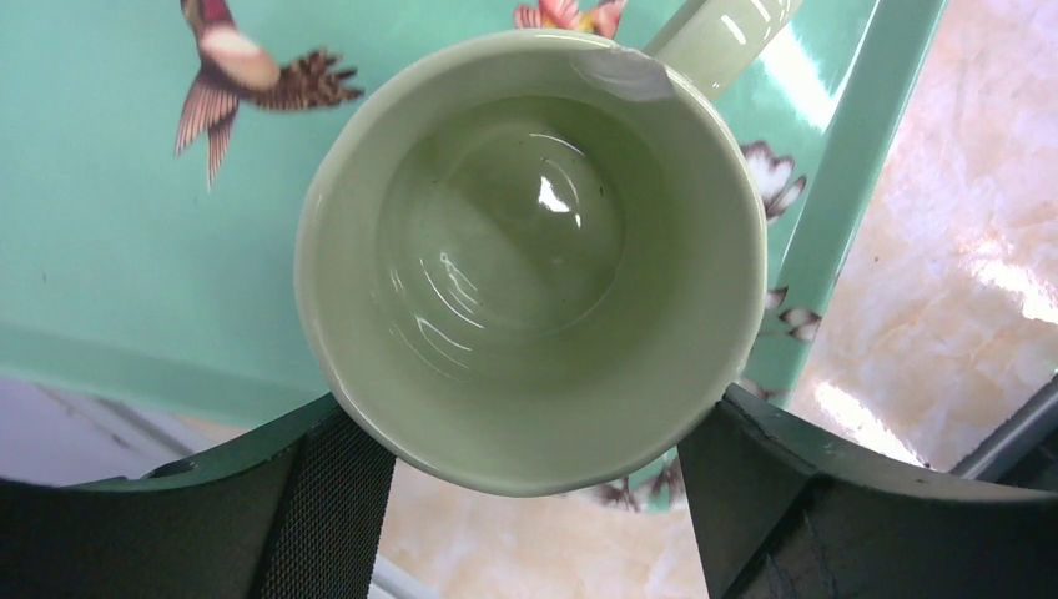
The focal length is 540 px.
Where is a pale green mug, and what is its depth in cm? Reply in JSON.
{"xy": [530, 261], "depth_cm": 13.2}
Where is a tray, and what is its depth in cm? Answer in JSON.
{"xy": [149, 315], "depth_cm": 18.4}
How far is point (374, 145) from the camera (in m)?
0.090
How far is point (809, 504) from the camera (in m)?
0.072
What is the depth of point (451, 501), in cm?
21.1
